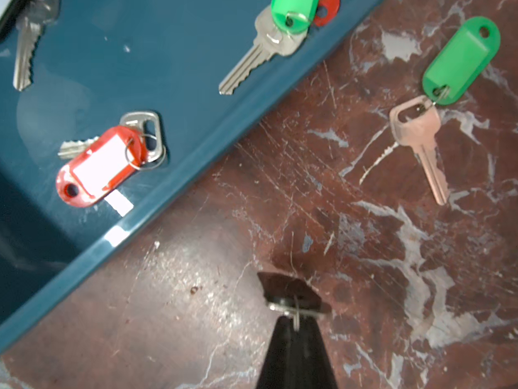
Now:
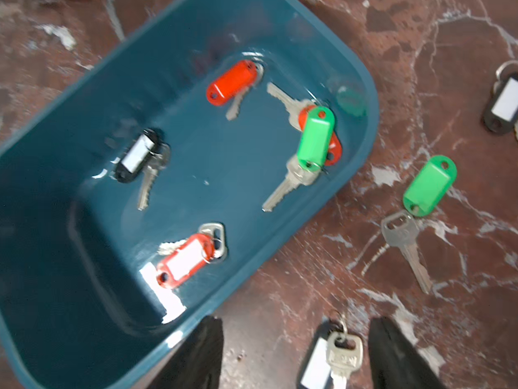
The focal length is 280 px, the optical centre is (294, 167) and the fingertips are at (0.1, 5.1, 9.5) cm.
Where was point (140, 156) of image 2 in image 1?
[6, 0]
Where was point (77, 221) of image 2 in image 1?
out of view
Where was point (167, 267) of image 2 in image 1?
[75, 175]
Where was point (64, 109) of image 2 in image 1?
out of view
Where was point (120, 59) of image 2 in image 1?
out of view
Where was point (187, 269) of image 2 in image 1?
[107, 178]
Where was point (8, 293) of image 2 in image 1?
out of view
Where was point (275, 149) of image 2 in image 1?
out of view
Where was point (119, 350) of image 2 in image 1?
[7, 290]
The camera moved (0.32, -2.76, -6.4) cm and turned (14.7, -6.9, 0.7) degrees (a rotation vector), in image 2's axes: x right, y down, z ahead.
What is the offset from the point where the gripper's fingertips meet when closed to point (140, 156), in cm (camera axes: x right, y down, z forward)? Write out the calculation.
In image 1: (6, 0)
Lens distortion: small, but non-square pixels can throw off triangulation
Estimated depth ≈ 23.3 cm
Right of the camera = (x − centre x) × depth ÷ focal length = (140 − 294) × 23.3 ÷ 280 = -12.8 cm
Down from the camera = (y − centre y) × depth ÷ focal length = (156 − 167) × 23.3 ÷ 280 = -0.9 cm
Offset = (right, down, depth) − fingertips = (-12.8, -0.9, 23.3) − (0.1, 5.1, 9.5) = (-12.9, -6.0, 13.8) cm
Between the fingers? no
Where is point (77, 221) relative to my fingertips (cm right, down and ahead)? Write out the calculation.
In image 1: out of view, so can't triangulate
Estimated depth ≈ 22.6 cm
Right of the camera ≈ -17.5 cm
Down from the camera ≈ 4.0 cm
Offset = (right, down, depth) − fingertips = (-17.5, 4.0, 22.6) − (0.1, 5.1, 9.5) = (-17.6, -1.1, 13.1) cm
Between the fingers? no
